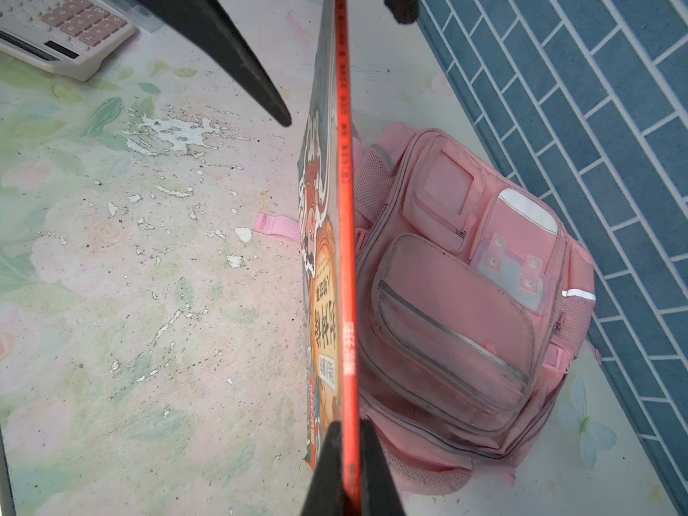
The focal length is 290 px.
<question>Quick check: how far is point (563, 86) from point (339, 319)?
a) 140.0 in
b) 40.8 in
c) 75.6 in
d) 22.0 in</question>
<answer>d) 22.0 in</answer>
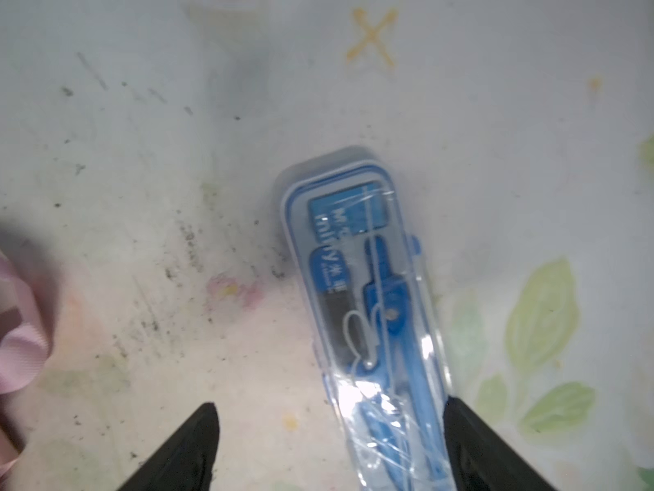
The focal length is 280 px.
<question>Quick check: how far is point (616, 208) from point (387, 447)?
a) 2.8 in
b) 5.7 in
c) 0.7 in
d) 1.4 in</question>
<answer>b) 5.7 in</answer>
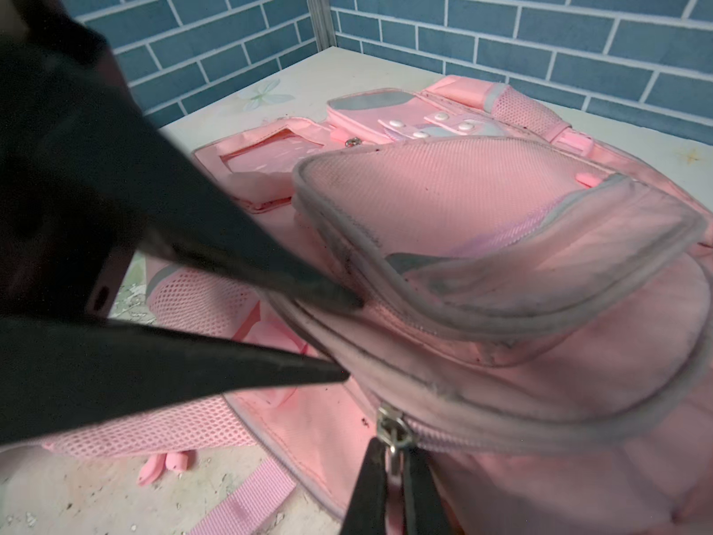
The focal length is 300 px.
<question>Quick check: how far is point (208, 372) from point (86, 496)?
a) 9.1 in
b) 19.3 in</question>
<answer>a) 9.1 in</answer>
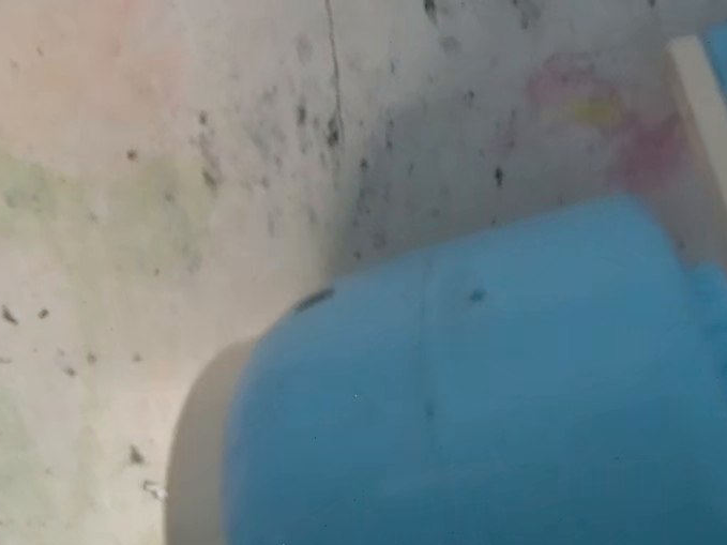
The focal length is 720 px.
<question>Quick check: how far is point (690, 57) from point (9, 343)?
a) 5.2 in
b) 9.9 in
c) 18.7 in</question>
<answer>a) 5.2 in</answer>
